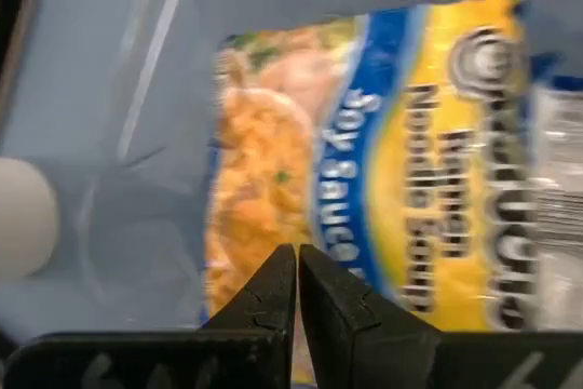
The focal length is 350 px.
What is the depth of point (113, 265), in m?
0.251
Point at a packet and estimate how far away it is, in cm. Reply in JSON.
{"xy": [370, 166], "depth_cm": 10.6}
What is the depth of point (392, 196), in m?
0.103
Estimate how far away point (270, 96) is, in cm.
12.0
